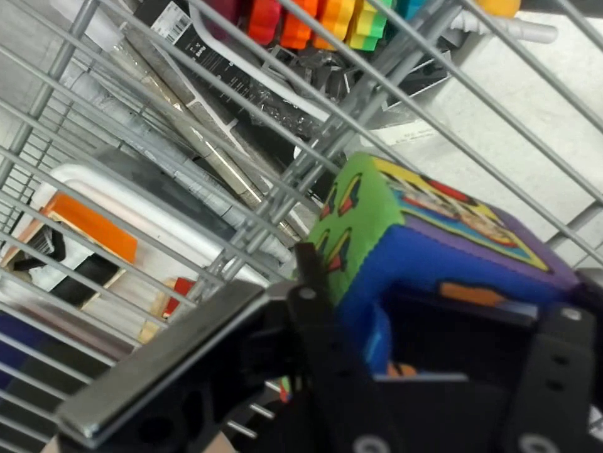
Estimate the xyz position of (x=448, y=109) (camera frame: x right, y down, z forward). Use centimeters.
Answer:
(23.1, -18.5, 75.5)

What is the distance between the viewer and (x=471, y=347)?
0.328 ft

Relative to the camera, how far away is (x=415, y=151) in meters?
0.747

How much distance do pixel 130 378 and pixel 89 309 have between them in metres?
0.700

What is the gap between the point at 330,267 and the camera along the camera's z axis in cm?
15.3

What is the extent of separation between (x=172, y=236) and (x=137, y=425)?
0.634m

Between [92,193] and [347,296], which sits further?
[92,193]

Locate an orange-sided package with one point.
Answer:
(95, 226)

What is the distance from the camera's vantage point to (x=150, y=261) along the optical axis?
2.317ft

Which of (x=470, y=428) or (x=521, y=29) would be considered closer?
(x=470, y=428)

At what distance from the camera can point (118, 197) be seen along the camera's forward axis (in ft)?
2.151

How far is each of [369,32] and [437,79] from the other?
7.16 inches

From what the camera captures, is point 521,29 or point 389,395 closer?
point 389,395

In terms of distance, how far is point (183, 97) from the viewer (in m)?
0.720

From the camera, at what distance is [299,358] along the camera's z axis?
0.106m

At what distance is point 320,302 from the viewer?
0.120m

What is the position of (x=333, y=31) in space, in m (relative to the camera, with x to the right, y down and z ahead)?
(0.036, -0.218, 0.523)

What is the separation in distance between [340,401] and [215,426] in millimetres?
32
